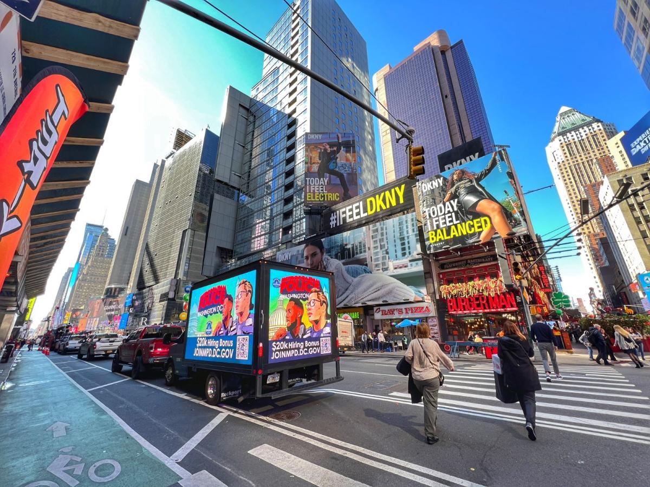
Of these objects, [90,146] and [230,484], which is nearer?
[230,484]

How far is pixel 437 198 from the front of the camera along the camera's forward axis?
26484 mm

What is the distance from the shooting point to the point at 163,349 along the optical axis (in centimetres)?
1143

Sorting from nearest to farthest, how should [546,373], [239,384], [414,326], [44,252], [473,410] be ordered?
[473,410]
[239,384]
[546,373]
[44,252]
[414,326]

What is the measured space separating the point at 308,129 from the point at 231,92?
37066 mm

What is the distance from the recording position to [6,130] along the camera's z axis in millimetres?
3174

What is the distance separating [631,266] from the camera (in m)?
71.9

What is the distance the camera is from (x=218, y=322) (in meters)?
7.44

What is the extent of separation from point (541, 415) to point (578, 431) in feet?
3.32

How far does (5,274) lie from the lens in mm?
3473

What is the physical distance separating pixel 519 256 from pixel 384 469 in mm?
27504

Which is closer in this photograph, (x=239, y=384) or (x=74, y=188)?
(x=239, y=384)

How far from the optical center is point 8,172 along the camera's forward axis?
10.2ft

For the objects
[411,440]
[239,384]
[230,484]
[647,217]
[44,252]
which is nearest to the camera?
[230,484]

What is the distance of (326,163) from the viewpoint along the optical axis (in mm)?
43094

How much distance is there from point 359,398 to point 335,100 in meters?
73.4

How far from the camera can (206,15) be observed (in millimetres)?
4465

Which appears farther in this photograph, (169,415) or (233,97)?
(233,97)

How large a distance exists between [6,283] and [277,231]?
4122 centimetres

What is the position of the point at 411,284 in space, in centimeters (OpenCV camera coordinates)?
(873, 413, 2689)

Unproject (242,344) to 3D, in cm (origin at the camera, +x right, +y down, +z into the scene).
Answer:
(-200, 246, 643)

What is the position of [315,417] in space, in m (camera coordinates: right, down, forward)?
(-0.21, 3.90, 5.96)

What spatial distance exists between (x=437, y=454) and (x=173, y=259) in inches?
3329
